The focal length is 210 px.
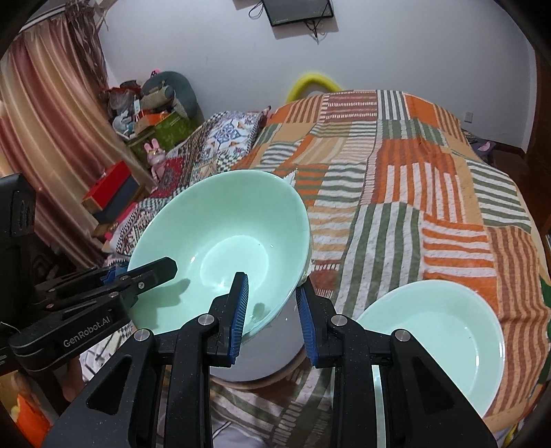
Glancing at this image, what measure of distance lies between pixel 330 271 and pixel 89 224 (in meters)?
1.41

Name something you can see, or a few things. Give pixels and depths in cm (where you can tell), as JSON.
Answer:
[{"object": "mint-green plate", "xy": [444, 334]}, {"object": "curtain", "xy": [41, 145]}, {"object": "patchwork quilt", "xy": [413, 192], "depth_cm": 26.1}, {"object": "white plate", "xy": [261, 358]}]

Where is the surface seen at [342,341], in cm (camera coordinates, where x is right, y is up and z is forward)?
(2.6, -4.1, 6.6)

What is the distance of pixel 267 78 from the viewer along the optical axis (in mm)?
1223

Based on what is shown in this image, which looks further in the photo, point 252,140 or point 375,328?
point 252,140

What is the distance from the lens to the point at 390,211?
0.26m

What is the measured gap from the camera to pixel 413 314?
0.17 meters

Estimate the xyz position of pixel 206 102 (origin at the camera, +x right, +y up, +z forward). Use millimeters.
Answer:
(-506, 1015, 1435)

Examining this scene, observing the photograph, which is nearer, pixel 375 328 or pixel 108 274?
pixel 108 274

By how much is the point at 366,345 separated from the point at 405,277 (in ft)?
0.63

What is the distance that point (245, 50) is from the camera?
106.8 cm

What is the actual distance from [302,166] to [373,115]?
357mm

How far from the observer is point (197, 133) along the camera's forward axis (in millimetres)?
844

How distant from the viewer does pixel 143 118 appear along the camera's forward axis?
3.589 ft

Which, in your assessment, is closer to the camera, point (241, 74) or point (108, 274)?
point (108, 274)

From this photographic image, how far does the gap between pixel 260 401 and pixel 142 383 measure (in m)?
0.18

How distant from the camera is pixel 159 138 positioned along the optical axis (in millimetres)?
1256

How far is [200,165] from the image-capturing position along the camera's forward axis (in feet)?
2.44
